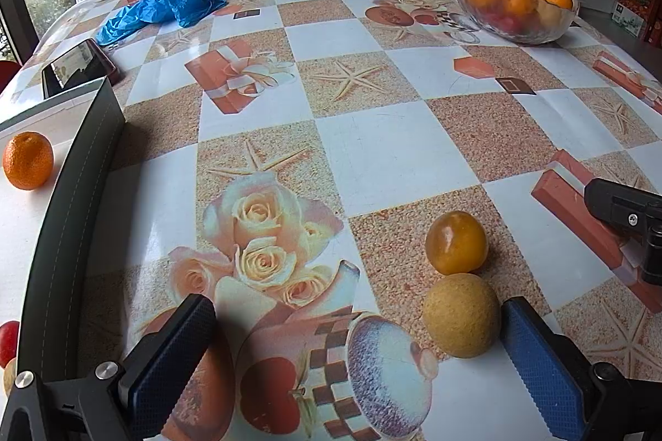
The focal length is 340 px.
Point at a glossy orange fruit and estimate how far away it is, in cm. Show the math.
Pixel: (457, 243)
Endpoints: (424, 246), (487, 238)
Size in pixels = sqrt((487 - 424)^2 + (246 - 238)^2) = 64 px
Physical size ≈ 2.2 cm
Distance from the camera = focal length * physical size / size in pixels = 340 * 2.2 / 64 = 11.7 cm
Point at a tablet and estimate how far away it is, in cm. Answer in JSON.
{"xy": [79, 66], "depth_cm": 22.8}
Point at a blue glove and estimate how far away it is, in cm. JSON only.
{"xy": [162, 5], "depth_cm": 26.9}
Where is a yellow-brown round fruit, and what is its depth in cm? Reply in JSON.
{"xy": [461, 316], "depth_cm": 9.4}
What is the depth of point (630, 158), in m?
0.17
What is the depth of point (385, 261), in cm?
12.7
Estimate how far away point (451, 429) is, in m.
0.09
